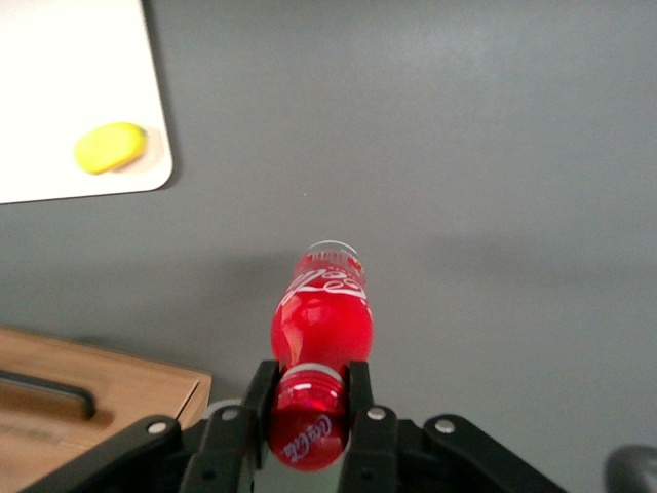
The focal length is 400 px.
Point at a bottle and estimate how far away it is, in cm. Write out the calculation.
Pixel: (320, 313)
Endpoints: (274, 355), (367, 357)
Apparent size = sqrt((367 - 274)**2 + (357 - 355)**2) = 93 px
Real size ~ 4.0 cm
Distance = focal length * real size / apparent size = 400 * 4.0 / 93 = 17.2 cm
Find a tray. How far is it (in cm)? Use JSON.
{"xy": [62, 154], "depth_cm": 47.2}
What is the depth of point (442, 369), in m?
0.559
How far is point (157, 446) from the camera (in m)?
0.099
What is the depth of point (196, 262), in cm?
51.4
